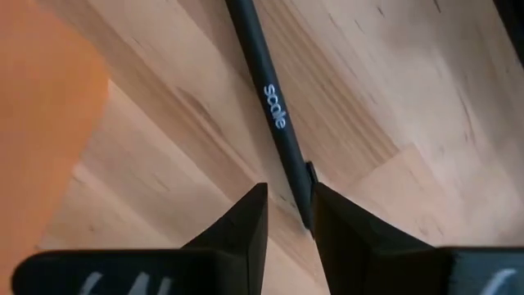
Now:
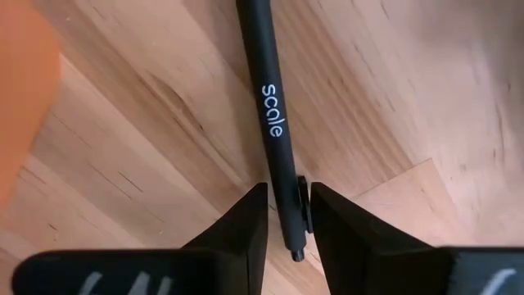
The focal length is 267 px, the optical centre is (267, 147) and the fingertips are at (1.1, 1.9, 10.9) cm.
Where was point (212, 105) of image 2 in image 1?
[226, 107]
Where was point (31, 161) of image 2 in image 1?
[80, 171]
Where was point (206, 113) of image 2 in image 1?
[222, 116]
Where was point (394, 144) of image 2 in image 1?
[381, 133]
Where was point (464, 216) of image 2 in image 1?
[450, 194]
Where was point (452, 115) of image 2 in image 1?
[425, 106]
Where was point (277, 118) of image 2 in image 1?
[279, 112]
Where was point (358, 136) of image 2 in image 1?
[350, 128]
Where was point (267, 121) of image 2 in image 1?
[272, 116]
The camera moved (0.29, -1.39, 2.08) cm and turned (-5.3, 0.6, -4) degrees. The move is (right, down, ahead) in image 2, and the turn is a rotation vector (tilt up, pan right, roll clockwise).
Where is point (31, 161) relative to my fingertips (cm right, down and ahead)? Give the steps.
Match in image 1: (80, 171)
Lens distortion: small
Corrected for the turn = (80, 171) rotated by (5.3, -0.6, 4) degrees = (76, 133)
Shift in x = 76 - 31 = 45 px
Pixels from centre = 76 - 267 = -191 px
Depth = (focal length * move right - pixels from centre * move ahead) / shift = (267 * 0.29 - (-191) * 2.08) / 45 = (77.43 - (-397.28)) / 45 = 474.71 / 45 = 10.5 cm
Right of the camera = (x - centre x) * depth / focal length = (31 - 267) * 10.5 / 267 = -9.3 cm
Down from the camera = (y - centre y) * depth / focal length = (161 - 147) * 10.5 / 267 = 0.6 cm
From the fingertips = (right, down, depth) - fingertips = (-9.3, 0.6, 10.5) - (1.1, 1.9, 10.9) = (-10.4, -1.3, -0.4) cm
Is that point where the fingertips would close? no
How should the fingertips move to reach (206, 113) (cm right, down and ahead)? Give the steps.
Match in image 1: (222, 116)
Lens distortion: small
Corrected for the turn = (222, 116) rotated by (5.3, -0.6, 4) degrees = (222, 87)
Shift in y = 87 - 113 = -26 px
Pixels from centre = 87 - 147 = -60 px
Depth = (focal length * move down - pixels from centre * move ahead) / shift = (267 * (-1.39) - (-60) * 2.08) / (-26) = (-371.13 - (-124.8)) / (-26) = -246.33 / (-26) = 9.5 cm
Right of the camera = (x - centre x) * depth / focal length = (206 - 267) * 9.5 / 267 = -2.2 cm
Down from the camera = (y - centre y) * depth / focal length = (113 - 147) * 9.5 / 267 = -1.2 cm
From the fingertips = (right, down, depth) - fingertips = (-2.2, -1.2, 9.5) - (1.1, 1.9, 10.9) = (-3.3, -3.1, -1.4) cm
Is that point where the fingertips would close? no
